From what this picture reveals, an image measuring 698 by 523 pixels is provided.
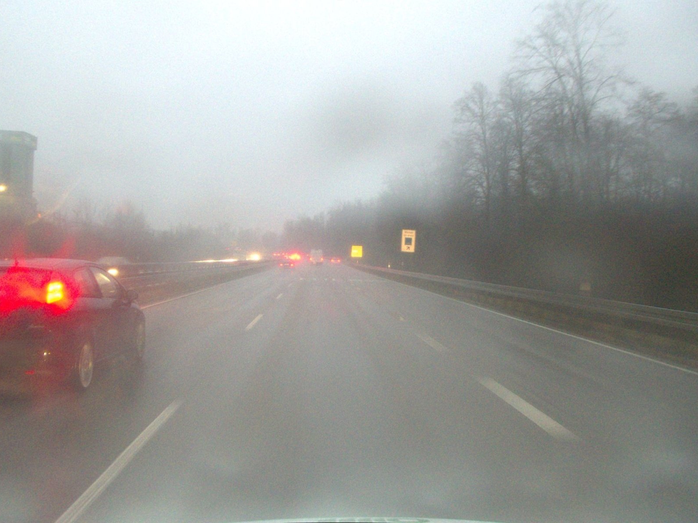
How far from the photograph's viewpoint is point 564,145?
31.2m

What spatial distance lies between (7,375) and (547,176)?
94.7 ft

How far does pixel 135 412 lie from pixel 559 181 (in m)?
28.1

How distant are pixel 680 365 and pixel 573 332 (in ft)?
16.3

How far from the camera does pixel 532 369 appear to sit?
33.1 ft

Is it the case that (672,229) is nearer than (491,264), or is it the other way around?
(672,229)

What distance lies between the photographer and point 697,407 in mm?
7781

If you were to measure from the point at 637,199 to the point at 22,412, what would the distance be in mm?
29289

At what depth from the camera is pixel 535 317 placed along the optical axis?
20.0 metres

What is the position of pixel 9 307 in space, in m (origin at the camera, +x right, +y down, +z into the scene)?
(-2.97, 0.38, 6.12)

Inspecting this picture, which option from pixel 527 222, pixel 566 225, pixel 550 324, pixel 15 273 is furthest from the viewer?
pixel 527 222

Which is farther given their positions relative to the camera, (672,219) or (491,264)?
(491,264)

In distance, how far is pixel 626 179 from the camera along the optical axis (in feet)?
102

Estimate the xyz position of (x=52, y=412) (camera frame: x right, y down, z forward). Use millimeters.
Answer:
(-2670, 1300, 6304)

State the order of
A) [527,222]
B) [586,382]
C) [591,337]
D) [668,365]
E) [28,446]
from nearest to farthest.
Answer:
[28,446]
[586,382]
[668,365]
[591,337]
[527,222]

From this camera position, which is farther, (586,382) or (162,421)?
(586,382)

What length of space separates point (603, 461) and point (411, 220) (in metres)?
56.7

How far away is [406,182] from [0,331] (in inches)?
2235

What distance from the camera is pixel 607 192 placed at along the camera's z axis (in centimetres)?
2948

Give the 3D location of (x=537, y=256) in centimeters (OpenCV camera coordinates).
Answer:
(827, -20, 3106)

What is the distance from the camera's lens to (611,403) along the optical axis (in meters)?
7.93

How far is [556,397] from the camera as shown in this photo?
323 inches

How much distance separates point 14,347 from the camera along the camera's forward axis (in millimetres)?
5913
